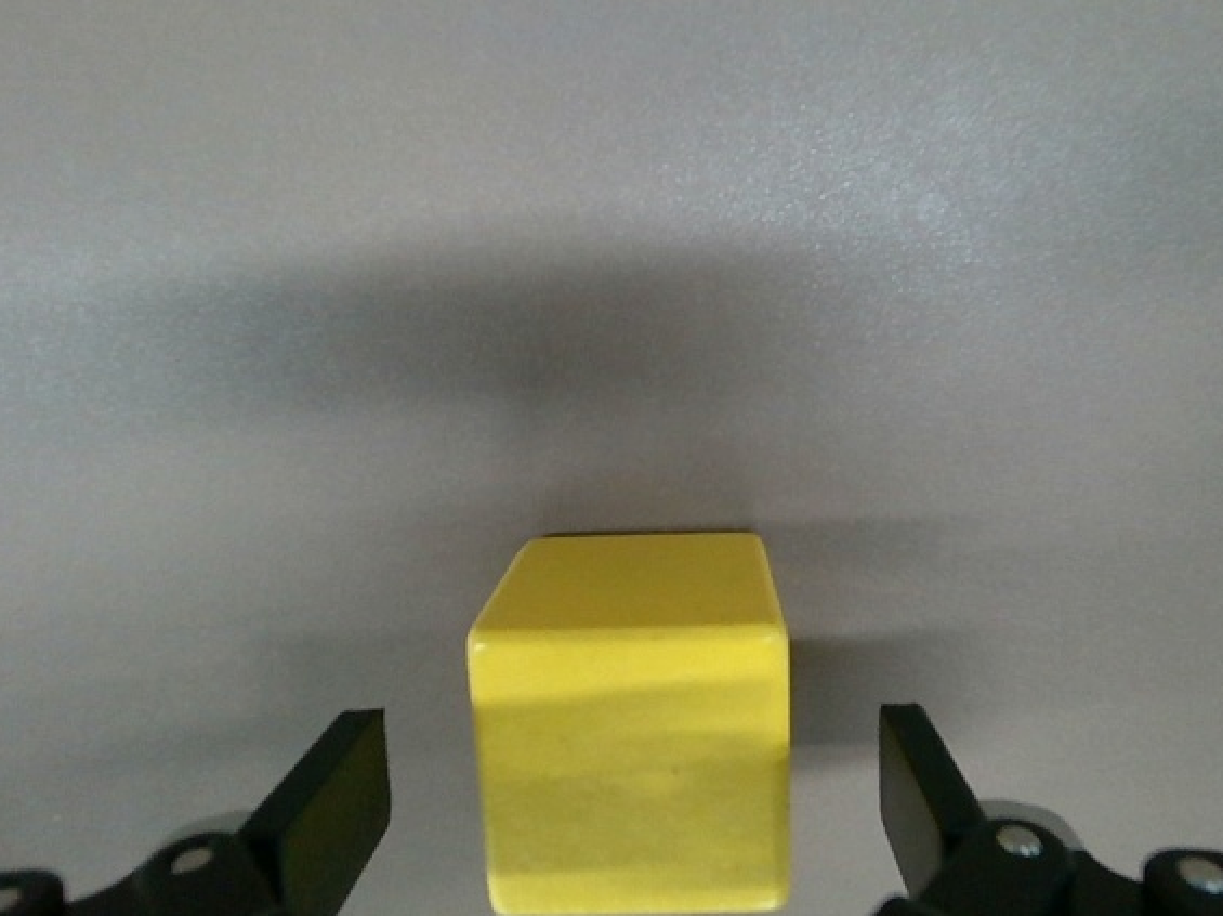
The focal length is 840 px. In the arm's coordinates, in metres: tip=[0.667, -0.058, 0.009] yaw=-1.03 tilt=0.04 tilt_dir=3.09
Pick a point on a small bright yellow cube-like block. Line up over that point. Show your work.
Small bright yellow cube-like block: pixel (628, 657)
Going straight down, the gripper lands at: (634, 722)
Error right in the image: about 0.002 m
Error up in the image: about 0.029 m
Image right, in the arm's axes = (cos(yaw), sin(yaw)) = (cos(-1.03), sin(-1.03)) = (0.515, -0.857)
Image up, in the arm's axes = (-sin(yaw), cos(yaw)) = (0.857, 0.515)
Move = error right * image right + error up * image up = 0.002 * (0.515, -0.857) + 0.029 * (0.857, 0.515) = (0.026, 0.013) m
Goal = tip + move = (0.667, -0.058) + (0.026, 0.013) = (0.693, -0.045) m
Length of the move = sqrt(0.026^2 + 0.013^2) = 0.029 m
Lined up already (within 0.02 m)? 0.029 >= 0.02, so no
